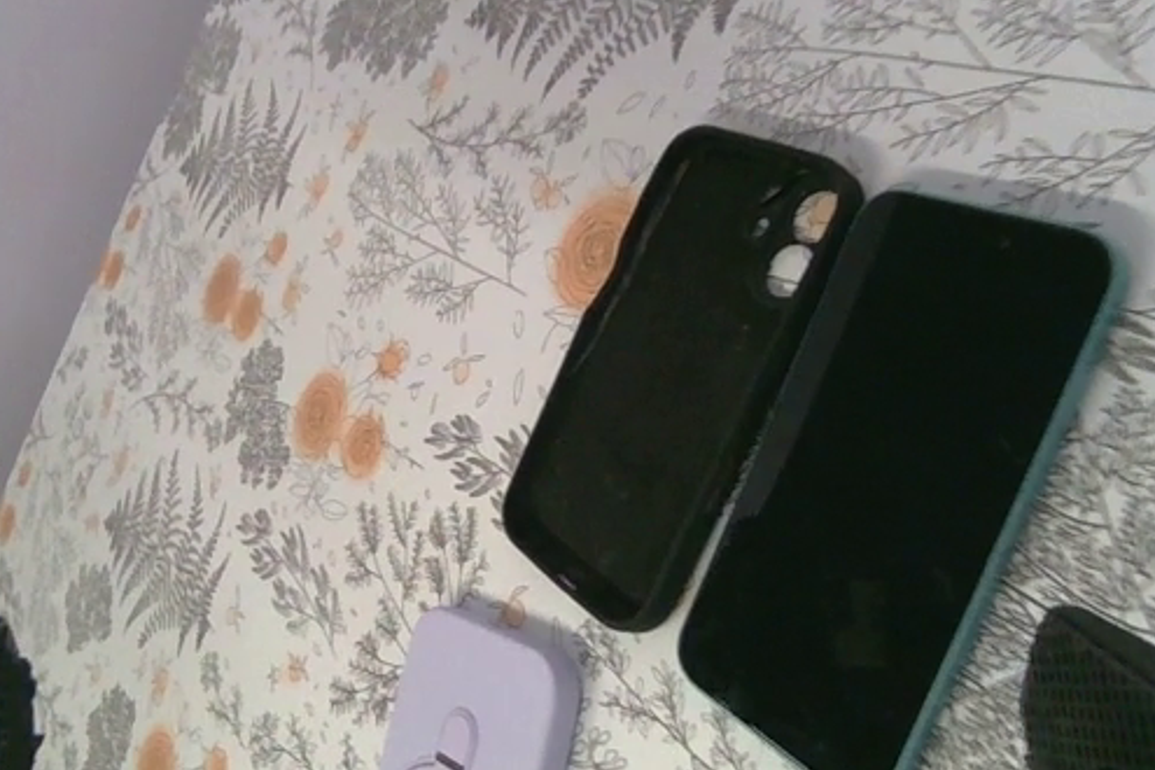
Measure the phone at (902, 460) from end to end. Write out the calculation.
Physical size ≈ 14.4 cm
Edge pixels: (782, 748), (1006, 215)
Size in pixels = √((1006 - 782)² + (748 - 215)²) = 578 px
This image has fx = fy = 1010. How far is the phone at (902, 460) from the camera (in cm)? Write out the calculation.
Distance from the camera = focal length × physical size / size in pixels = 1010 × 14.4 / 578 = 25.2 cm
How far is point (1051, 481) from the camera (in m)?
0.23
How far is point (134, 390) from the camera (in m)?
0.62
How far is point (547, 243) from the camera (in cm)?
38.1
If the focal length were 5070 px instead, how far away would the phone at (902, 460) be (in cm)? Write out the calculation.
Distance from the camera = focal length × physical size / size in pixels = 5070 × 14.4 / 578 = 126.3 cm
